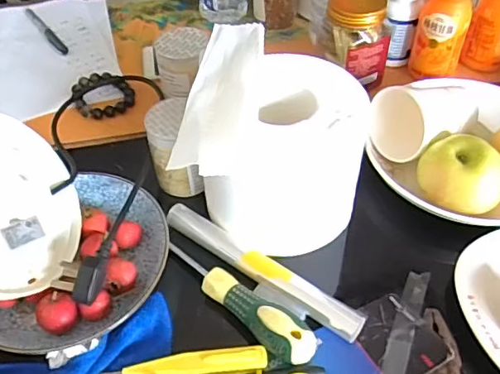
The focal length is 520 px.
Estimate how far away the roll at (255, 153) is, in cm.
47.7
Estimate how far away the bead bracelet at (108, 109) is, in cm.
62.1
